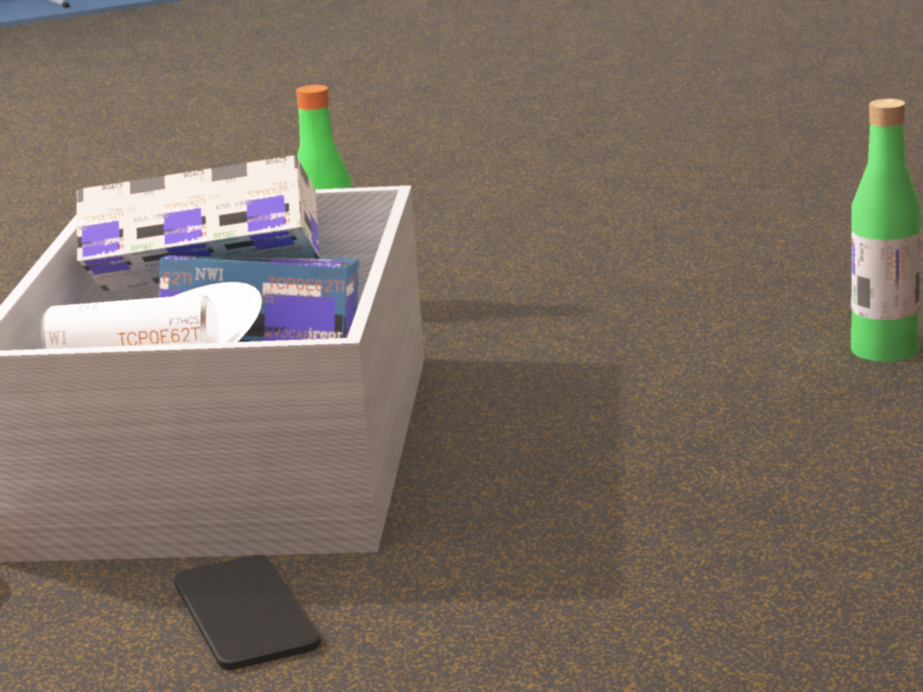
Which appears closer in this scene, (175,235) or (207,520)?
(207,520)

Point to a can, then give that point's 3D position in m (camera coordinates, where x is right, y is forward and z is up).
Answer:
[132, 323], at (-0.260, 1.587, 0.018)

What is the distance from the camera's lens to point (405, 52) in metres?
3.141

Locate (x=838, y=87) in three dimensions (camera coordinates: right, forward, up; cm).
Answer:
(51.6, 275.5, 35.3)

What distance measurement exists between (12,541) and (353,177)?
1.039 m

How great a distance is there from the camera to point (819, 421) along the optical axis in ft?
5.578

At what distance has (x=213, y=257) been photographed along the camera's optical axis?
174.9cm

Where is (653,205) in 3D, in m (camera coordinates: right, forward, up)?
(0.220, 2.306, 0.161)

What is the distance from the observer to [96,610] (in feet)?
4.809

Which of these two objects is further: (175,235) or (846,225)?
(846,225)

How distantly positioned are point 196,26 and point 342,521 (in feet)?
6.788

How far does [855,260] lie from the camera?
180.5 centimetres

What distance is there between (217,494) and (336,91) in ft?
4.884

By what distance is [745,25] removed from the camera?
10.374 feet

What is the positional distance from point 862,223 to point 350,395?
55.1 cm

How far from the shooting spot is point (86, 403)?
1.497 metres

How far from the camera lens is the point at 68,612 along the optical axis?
1466 millimetres

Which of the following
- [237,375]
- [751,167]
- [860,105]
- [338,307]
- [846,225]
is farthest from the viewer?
[860,105]
